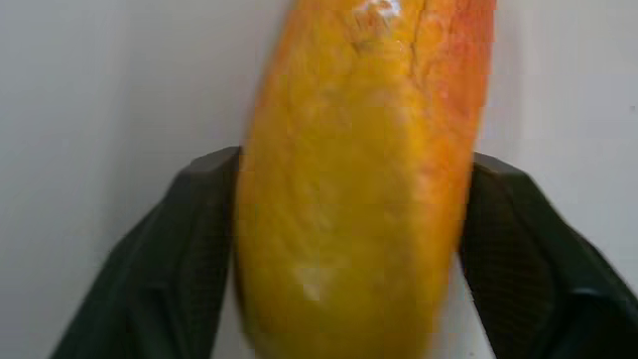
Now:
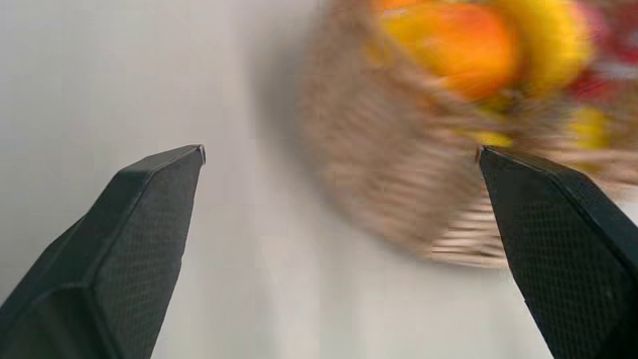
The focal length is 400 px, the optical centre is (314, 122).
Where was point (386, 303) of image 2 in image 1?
out of view
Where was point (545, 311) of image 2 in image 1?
on the gripper
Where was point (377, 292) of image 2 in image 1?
out of view
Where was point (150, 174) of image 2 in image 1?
on the gripper
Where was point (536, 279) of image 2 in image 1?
on the gripper
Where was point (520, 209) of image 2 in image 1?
on the gripper
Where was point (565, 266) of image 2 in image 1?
on the gripper
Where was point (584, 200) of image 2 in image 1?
on the gripper
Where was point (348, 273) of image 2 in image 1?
out of view
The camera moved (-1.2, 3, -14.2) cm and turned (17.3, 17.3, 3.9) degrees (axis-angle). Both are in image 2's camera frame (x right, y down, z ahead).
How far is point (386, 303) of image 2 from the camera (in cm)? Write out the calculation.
Match in image 1: out of view, so can't triangulate
Estimated depth ~ 20.3 cm
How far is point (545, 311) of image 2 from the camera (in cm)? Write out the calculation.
Match in image 1: it moves with the camera, so can't triangulate
Estimated depth ~ 7.2 cm
